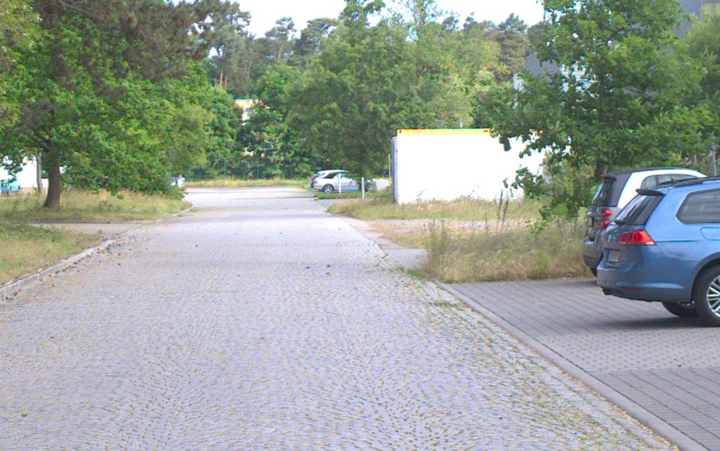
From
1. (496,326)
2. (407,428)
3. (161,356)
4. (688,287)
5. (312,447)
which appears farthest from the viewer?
(496,326)

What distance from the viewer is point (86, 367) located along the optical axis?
17180 mm

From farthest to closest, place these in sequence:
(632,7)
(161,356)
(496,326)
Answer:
(632,7), (496,326), (161,356)

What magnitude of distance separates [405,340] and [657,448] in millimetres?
7392

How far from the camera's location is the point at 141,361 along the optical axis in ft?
58.0

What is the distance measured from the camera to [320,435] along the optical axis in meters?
12.8

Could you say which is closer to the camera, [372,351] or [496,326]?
[372,351]

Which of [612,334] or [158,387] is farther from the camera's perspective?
[612,334]

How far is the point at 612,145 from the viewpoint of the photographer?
105 ft

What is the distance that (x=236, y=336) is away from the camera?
20.5m

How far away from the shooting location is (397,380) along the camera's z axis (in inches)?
643

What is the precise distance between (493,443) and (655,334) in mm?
8881

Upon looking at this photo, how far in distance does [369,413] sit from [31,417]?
2209mm

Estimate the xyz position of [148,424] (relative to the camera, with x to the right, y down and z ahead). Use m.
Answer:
(-1.32, 1.23, 13.21)

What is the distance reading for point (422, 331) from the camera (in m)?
21.5

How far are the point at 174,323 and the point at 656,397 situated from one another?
7.97 metres

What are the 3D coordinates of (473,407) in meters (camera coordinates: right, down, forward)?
(0.77, 1.22, 14.45)

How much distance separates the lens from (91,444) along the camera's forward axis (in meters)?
12.3

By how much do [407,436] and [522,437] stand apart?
726 millimetres

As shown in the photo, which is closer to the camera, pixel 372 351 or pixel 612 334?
pixel 372 351

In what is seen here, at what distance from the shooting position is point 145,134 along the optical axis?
73.0 meters

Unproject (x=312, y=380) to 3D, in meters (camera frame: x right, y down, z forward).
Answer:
(-0.36, 1.16, 16.12)

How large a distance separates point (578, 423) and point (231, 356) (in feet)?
16.3
